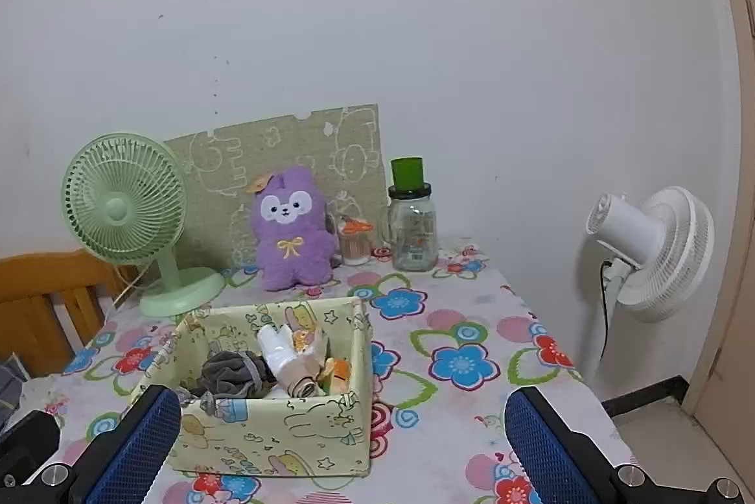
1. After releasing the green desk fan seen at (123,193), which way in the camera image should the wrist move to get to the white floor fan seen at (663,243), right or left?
right
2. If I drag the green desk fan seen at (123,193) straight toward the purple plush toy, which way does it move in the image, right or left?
right
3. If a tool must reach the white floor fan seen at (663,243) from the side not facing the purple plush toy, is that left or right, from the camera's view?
right
